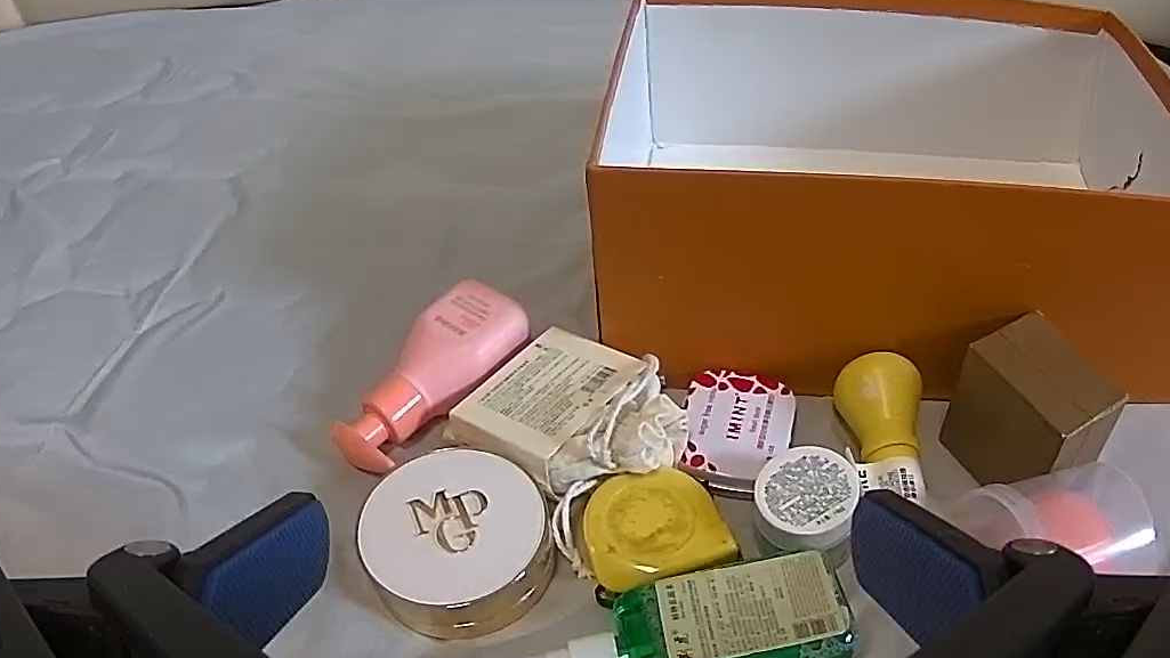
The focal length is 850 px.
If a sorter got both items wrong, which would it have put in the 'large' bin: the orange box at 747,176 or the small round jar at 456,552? the small round jar
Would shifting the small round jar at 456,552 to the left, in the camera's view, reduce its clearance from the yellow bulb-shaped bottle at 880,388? no
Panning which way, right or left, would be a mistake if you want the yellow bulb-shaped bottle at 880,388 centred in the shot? left
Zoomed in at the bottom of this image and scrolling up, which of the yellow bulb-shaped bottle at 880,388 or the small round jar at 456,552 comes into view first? the small round jar
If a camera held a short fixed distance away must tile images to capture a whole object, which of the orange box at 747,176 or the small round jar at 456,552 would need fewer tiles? the small round jar
